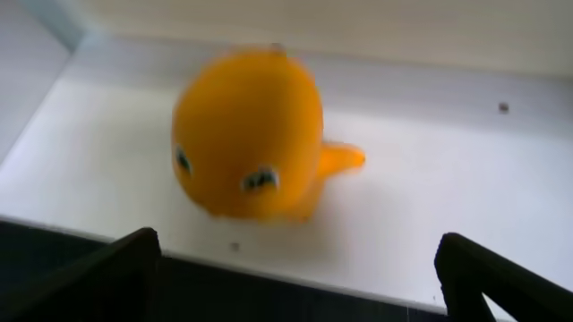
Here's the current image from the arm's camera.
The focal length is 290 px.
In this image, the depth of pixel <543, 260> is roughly 7 inches.
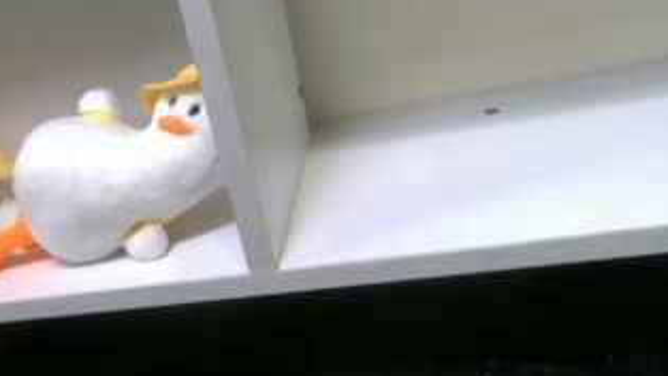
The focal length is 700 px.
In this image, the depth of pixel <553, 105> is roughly 17 inches.
